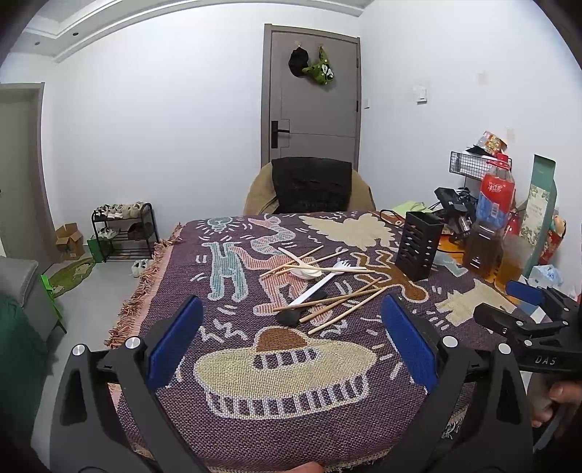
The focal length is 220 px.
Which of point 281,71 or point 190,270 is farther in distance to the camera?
point 281,71

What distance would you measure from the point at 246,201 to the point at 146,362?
2.602 ft

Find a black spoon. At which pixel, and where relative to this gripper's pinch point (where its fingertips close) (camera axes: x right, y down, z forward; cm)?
(291, 317), offset (0.1, 8.5, 17.6)

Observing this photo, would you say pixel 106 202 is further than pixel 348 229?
Yes

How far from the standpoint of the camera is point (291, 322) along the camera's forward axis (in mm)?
300

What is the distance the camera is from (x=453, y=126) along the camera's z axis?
0.820m

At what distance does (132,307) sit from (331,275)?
1.203ft

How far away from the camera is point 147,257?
1.727 metres

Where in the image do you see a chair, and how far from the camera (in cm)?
(259, 193), 80.8 cm

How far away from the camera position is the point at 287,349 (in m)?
0.264

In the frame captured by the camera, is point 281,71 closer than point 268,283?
No

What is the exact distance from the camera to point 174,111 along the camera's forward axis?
4.803 ft

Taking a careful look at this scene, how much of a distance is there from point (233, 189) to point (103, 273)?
4.843 ft

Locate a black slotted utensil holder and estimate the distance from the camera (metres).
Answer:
(418, 246), 0.379 metres

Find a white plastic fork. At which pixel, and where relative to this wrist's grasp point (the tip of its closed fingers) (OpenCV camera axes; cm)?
[322,282], offset (5.6, 5.2, 25.7)

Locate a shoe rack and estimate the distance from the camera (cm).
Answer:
(124, 233), 163.1 cm

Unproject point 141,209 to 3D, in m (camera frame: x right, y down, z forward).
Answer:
(-1.236, -0.202, 1.554)

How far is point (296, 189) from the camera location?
807 mm

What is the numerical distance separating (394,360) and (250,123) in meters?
1.833

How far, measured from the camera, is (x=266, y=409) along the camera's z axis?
7.24 inches

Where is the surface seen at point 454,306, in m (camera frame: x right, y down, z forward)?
(0.298, 0.133, 0.312)

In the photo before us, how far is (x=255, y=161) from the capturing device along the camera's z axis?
179.7cm
